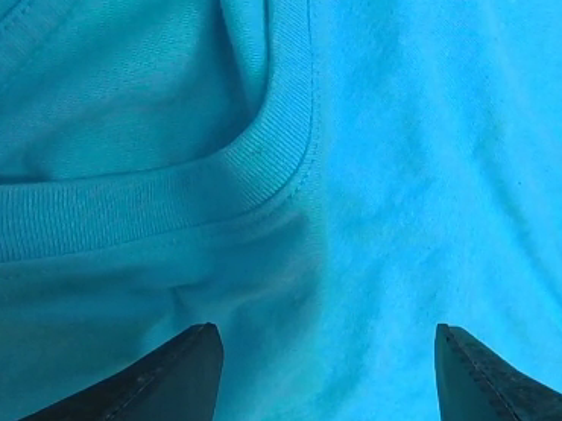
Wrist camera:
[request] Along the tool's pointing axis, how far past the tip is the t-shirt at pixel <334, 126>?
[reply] Something like 59 mm.
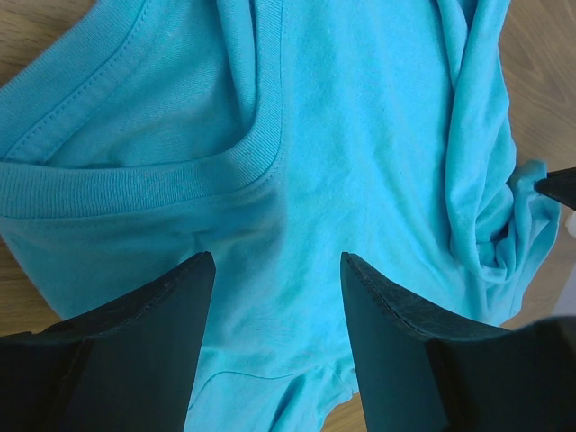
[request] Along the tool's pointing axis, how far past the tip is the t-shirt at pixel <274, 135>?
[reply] Something like 33 mm.
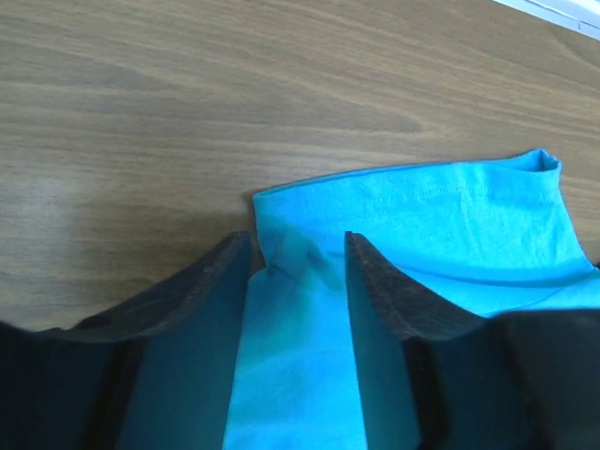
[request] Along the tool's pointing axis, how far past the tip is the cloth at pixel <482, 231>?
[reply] Something like 39 mm.
